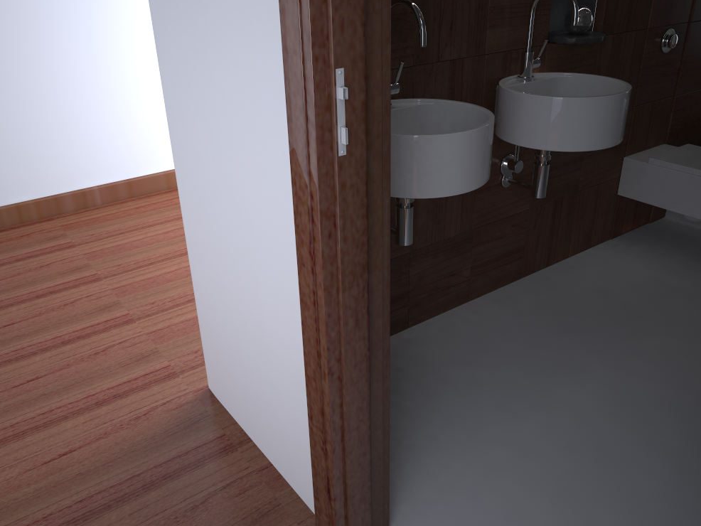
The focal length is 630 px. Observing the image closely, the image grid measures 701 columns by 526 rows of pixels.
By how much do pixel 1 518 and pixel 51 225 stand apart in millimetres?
2025

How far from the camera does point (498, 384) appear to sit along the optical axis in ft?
6.73

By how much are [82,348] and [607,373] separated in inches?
72.3

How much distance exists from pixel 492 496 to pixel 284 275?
0.83 metres

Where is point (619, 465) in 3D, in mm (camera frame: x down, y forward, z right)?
(555, 1724, 735)

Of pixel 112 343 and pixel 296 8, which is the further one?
pixel 112 343

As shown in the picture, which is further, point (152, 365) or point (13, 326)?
point (13, 326)

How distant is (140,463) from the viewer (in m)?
1.77

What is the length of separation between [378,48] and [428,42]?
99 centimetres

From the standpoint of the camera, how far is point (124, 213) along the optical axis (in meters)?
3.45

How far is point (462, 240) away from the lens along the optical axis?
2.36 metres

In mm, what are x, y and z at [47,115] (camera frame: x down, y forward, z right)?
(-764, 3264, -1569)

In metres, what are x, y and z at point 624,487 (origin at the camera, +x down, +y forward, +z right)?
(0.59, 1.65, 0.72)

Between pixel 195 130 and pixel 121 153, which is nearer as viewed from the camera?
pixel 195 130

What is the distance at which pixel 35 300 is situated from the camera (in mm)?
2614

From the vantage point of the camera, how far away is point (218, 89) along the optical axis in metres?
1.35

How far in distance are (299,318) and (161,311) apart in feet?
4.37

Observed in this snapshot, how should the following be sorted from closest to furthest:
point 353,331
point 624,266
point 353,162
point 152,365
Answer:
point 353,162
point 353,331
point 152,365
point 624,266

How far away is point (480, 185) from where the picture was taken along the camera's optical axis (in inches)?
66.3

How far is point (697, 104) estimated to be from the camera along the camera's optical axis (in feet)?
9.89

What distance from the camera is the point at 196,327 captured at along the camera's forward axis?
2398 mm

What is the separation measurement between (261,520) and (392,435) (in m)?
0.46

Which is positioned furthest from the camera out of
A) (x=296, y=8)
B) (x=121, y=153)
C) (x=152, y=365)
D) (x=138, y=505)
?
(x=121, y=153)
